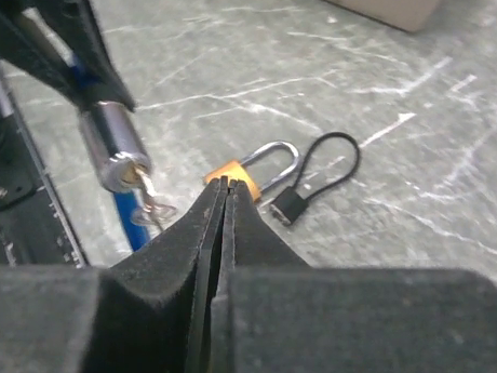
Q: Width across the chrome cylinder, please. Answer in mm.
A: about 23 millimetres
Q: What's the depth to the chrome cylinder, in mm?
A: about 206 millimetres
